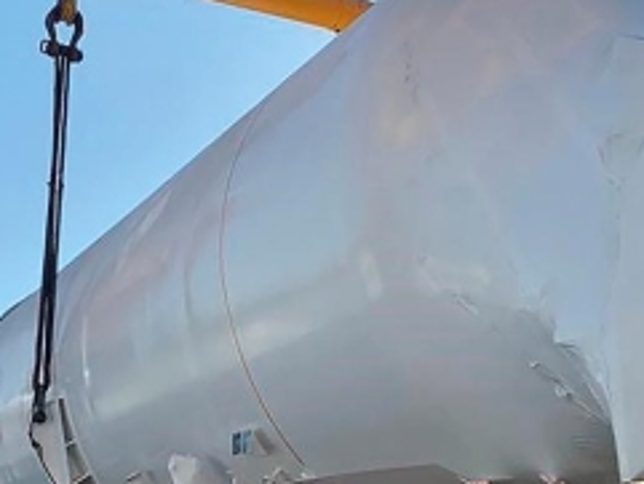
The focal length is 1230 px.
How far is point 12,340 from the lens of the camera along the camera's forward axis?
10.9m

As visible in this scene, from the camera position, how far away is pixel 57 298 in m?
9.90

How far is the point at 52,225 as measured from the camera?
9431mm

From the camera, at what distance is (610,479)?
17.4 ft

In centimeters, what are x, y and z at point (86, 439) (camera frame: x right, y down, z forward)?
(-166, 140, 878)

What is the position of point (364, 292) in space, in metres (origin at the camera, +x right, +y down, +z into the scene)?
(0.20, 0.24, 5.72)

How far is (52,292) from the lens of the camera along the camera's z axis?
920 centimetres

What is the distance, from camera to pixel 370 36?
617cm

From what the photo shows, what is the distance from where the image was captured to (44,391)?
9352mm

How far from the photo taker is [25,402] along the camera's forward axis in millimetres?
9963

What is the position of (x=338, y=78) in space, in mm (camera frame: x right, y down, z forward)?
(84, -826, 6283)

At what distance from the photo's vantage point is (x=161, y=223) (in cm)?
805
